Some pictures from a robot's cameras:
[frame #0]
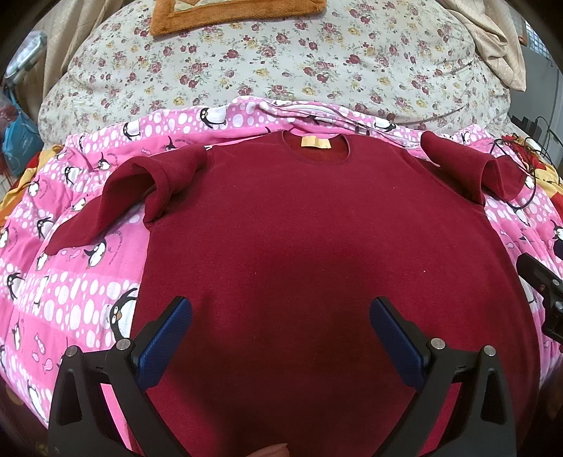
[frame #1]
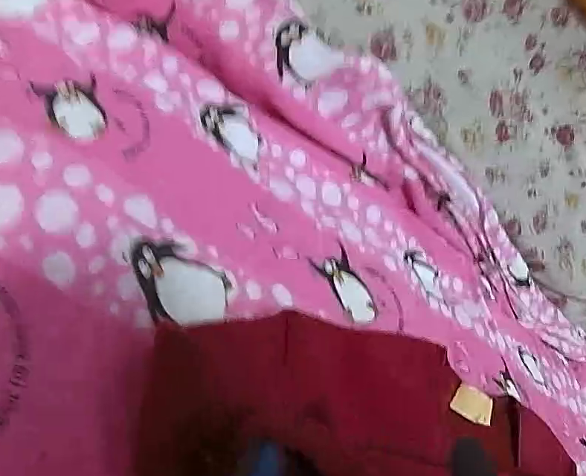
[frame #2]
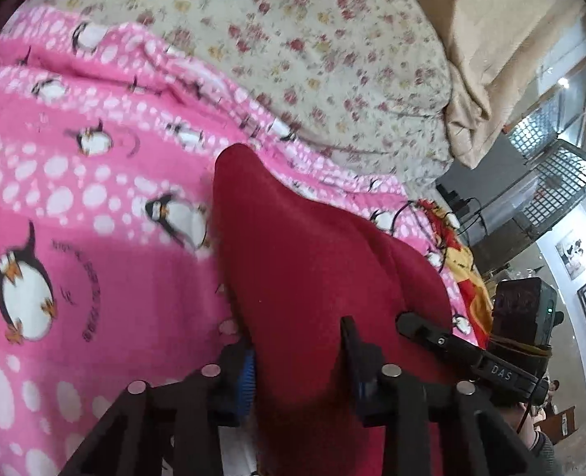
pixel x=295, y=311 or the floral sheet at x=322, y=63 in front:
Pixel x=295, y=311
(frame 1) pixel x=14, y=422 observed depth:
4.3 in
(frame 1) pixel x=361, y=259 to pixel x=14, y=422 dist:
9.3 in
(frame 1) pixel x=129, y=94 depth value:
9.5 in
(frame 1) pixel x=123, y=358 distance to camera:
5.8 in
